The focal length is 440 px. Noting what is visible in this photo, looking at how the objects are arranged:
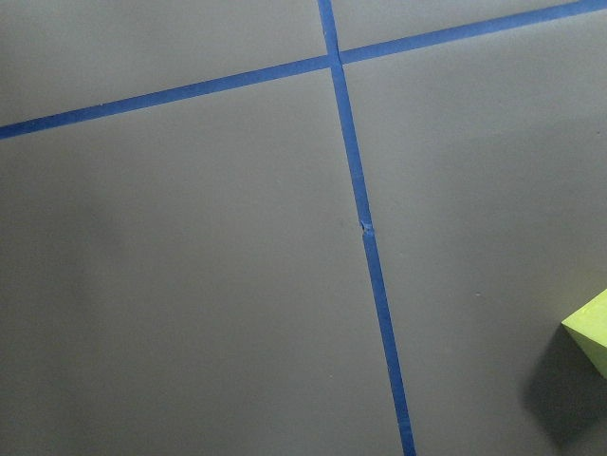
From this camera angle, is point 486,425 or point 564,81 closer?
point 564,81

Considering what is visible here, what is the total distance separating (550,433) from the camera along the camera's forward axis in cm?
35.7

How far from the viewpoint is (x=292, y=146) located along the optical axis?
0.348 metres

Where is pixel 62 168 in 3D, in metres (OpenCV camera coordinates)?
(-0.195, -0.050, 0.356)

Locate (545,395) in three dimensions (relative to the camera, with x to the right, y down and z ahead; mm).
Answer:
(195, 133, 355)

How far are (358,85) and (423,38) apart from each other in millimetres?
61

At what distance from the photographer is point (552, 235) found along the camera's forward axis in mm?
346

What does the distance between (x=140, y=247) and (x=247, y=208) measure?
92 mm

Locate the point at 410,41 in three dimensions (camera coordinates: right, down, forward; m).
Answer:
(0.082, -0.146, 0.340)

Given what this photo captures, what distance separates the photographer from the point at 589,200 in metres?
0.342

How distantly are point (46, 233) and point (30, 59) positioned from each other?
0.458ft

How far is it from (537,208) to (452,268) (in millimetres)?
80

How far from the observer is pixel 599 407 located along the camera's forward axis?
13.93 inches

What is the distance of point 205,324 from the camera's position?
1.183 ft

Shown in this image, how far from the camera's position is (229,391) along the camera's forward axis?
0.364 m

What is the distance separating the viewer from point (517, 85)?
338 millimetres

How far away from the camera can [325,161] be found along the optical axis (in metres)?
0.348

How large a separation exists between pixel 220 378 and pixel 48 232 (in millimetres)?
184

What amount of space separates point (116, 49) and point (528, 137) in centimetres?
33.0
